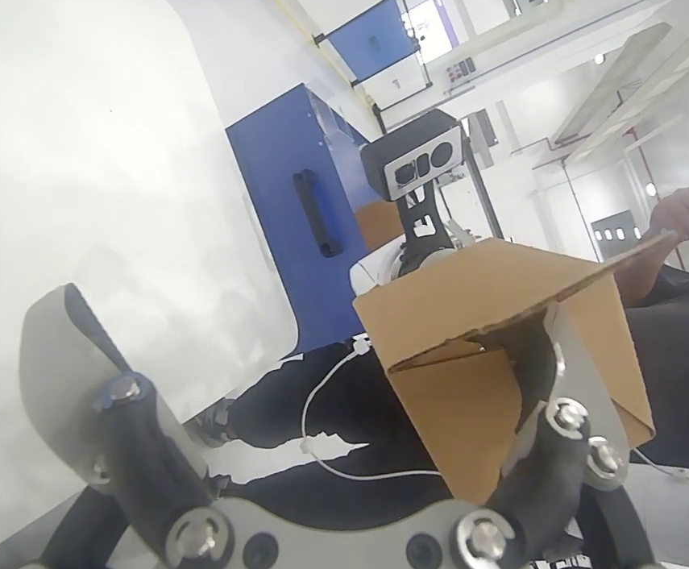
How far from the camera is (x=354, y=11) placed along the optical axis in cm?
424.7

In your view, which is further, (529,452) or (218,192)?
(218,192)

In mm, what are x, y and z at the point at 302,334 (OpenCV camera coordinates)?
(-69, 82, 644)

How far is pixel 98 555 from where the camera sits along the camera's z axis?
2.94 inches

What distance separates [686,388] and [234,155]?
2.560 feet

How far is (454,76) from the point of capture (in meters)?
5.856

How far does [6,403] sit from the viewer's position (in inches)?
9.66

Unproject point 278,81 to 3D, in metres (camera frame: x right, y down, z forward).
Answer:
(-0.523, -1.604, 3.028)

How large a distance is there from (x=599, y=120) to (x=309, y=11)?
5548 millimetres

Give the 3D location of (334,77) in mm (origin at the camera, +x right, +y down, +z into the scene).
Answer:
(-132, -2605, 4823)

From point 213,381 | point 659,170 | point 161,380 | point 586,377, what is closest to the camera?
point 586,377

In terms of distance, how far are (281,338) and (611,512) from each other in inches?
20.94

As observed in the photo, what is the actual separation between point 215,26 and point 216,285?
2.554 metres

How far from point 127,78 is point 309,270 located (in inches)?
13.78

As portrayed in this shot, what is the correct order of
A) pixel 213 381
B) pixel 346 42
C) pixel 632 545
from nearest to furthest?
pixel 632 545 → pixel 213 381 → pixel 346 42

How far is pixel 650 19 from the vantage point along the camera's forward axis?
4.714 metres

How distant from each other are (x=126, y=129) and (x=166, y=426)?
463 millimetres

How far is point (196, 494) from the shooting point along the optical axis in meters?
0.069

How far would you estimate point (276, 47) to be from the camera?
3.225 m

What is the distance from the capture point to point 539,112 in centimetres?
661.1

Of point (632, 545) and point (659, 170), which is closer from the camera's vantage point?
point (632, 545)

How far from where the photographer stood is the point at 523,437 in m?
0.084

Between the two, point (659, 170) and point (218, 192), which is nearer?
point (218, 192)
